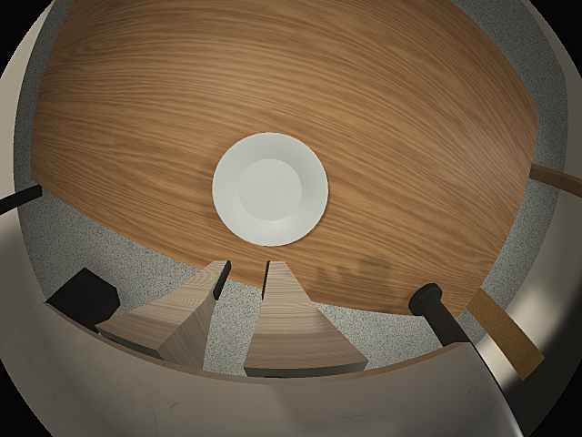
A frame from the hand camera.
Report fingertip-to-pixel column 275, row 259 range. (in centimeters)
24.1 cm
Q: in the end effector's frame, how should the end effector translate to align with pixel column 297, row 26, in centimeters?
right 3.2 cm / up 24.5 cm
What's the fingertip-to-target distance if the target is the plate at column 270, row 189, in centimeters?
20.3 cm
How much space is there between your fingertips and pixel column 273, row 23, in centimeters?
32.9 cm
